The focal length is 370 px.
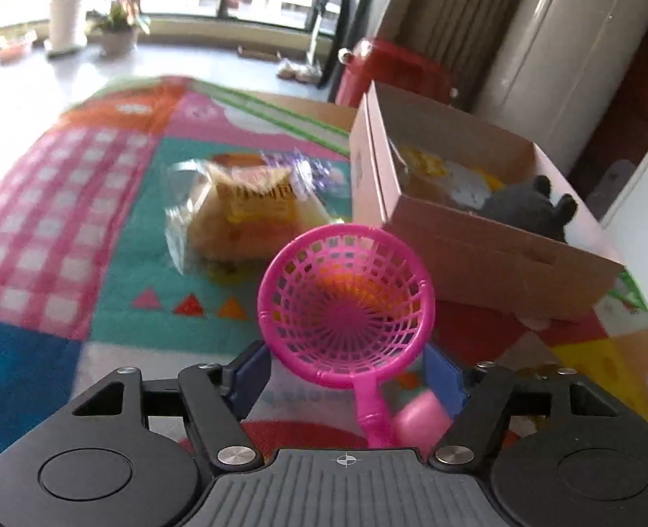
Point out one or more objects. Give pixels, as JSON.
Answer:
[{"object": "pink net scoop", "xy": [347, 301]}]

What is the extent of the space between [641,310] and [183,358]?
42.6cm

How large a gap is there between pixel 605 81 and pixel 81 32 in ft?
8.829

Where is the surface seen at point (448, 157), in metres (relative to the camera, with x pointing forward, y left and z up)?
(0.346, -0.123, 0.105)

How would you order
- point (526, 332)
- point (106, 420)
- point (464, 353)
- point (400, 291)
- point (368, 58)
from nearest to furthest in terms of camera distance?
1. point (106, 420)
2. point (400, 291)
3. point (464, 353)
4. point (526, 332)
5. point (368, 58)

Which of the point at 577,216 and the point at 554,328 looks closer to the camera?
the point at 554,328

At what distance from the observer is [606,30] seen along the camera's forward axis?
53.1 centimetres

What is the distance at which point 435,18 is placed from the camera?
0.786 metres

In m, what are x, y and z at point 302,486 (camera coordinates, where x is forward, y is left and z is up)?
(0.053, 0.004, -0.037)

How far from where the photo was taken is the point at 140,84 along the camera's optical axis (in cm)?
33.7

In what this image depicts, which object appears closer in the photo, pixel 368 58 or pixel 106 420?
pixel 106 420

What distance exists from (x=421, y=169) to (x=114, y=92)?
31.8 cm

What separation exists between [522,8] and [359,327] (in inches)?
38.46

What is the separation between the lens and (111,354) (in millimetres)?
149

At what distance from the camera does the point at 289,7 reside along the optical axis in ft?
7.093

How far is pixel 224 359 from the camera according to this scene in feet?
0.544

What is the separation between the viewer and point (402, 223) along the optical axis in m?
0.188

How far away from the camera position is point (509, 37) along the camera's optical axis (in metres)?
0.734
